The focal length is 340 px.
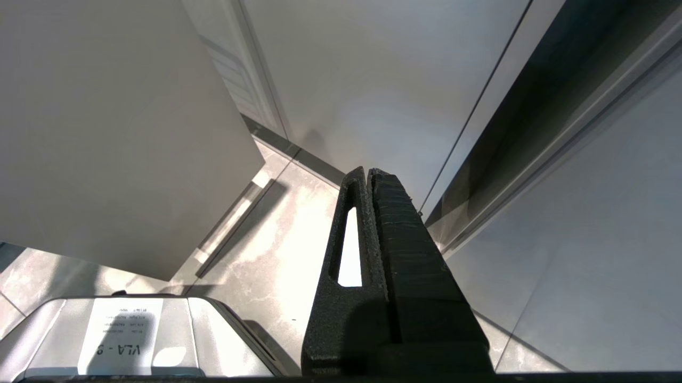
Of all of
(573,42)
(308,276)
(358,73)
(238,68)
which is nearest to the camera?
(573,42)

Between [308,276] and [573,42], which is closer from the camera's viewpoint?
[573,42]

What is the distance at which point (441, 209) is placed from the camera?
1.990 ft

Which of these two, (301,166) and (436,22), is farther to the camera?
(301,166)

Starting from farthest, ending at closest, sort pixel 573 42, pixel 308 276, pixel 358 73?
pixel 308 276 → pixel 358 73 → pixel 573 42

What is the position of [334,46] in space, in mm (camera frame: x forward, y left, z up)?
(404, 9, 175)

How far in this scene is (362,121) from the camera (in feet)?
1.685

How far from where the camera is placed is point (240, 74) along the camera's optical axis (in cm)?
61.8

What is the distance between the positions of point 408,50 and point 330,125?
0.256 metres

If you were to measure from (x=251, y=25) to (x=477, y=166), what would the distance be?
36.2cm

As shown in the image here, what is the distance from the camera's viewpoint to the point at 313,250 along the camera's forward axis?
2.557 ft

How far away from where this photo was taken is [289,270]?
30.14 inches

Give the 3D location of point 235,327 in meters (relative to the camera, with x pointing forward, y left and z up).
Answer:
(0.479, 0.151, -0.189)

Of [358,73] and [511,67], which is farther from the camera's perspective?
[358,73]

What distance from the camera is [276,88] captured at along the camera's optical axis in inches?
22.79

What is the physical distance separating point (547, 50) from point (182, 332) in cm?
53.3

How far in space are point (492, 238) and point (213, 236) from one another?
24.92 inches

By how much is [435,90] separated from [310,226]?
50.1 centimetres

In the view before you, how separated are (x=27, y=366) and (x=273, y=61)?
566 millimetres

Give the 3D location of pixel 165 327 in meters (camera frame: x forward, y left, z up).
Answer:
(0.475, 0.247, -0.188)

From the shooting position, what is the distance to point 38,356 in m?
0.487

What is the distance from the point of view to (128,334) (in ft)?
1.557

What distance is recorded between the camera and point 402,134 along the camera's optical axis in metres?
0.485
